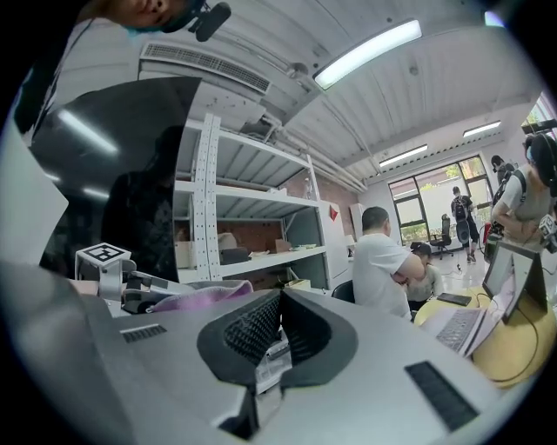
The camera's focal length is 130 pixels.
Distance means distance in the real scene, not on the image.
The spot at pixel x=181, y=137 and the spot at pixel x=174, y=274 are 0.35 meters apart.
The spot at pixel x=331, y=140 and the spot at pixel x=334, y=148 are 0.31 meters apart.
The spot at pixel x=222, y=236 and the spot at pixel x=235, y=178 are 0.74 meters apart.
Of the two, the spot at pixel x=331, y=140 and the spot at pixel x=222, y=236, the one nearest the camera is the spot at pixel x=222, y=236.
